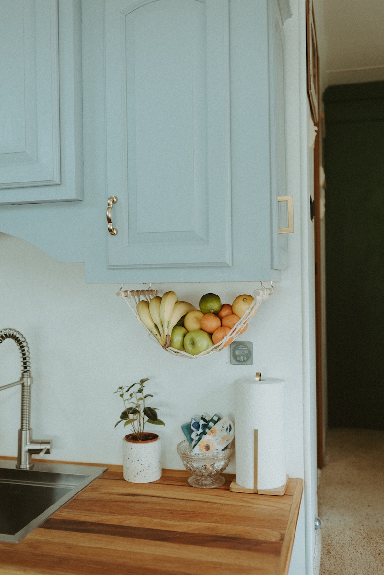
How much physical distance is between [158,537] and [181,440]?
42 cm

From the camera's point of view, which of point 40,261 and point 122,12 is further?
point 40,261

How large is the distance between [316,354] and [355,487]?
0.78 m

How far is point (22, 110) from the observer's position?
46.8 inches

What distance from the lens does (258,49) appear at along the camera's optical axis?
108 cm

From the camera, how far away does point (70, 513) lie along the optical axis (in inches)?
45.9

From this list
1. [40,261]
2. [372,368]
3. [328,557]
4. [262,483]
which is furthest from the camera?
[372,368]

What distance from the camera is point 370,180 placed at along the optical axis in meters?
3.76

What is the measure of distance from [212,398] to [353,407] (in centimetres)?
276

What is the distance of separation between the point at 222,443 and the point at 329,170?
302cm

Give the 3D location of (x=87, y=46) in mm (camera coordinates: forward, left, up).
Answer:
(1185, 254, 588)

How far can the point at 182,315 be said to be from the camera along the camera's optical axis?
1340mm

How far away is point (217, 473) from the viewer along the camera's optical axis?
1.32 meters

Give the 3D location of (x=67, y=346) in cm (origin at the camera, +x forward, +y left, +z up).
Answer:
(157, 40, -19)

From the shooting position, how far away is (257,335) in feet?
4.63

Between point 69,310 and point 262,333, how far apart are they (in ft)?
2.04

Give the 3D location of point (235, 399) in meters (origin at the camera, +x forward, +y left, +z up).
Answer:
(1.32, -0.12, -0.30)

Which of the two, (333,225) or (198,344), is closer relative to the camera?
(198,344)

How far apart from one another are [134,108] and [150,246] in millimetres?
331

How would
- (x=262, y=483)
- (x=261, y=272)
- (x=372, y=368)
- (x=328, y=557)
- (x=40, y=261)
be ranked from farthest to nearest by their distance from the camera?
(x=372, y=368) > (x=328, y=557) > (x=40, y=261) > (x=262, y=483) > (x=261, y=272)

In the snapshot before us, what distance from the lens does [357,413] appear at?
3842 mm

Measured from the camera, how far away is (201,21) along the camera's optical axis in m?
1.10

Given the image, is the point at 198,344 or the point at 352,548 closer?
the point at 198,344
